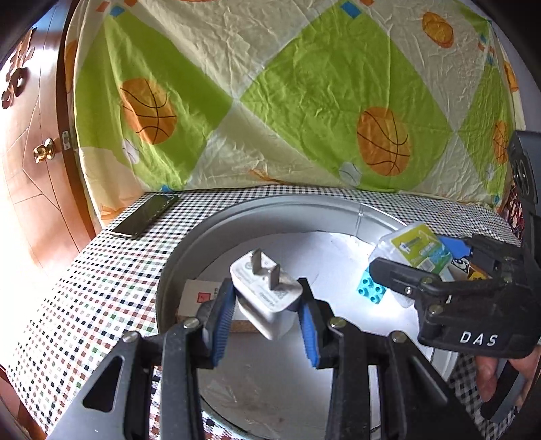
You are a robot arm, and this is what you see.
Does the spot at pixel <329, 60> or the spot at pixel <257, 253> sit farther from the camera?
Probably the spot at pixel <329, 60>.

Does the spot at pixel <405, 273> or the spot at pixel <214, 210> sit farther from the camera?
Probably the spot at pixel <214, 210>.

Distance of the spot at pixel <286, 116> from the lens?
Roughly 36.2 cm.

